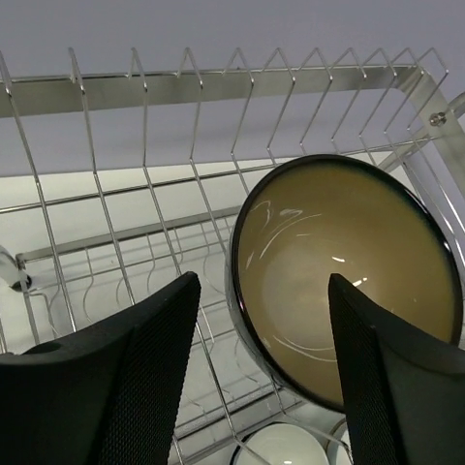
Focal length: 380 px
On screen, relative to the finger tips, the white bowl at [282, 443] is lower.
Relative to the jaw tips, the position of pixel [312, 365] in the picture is lower.
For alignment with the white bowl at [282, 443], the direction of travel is right.
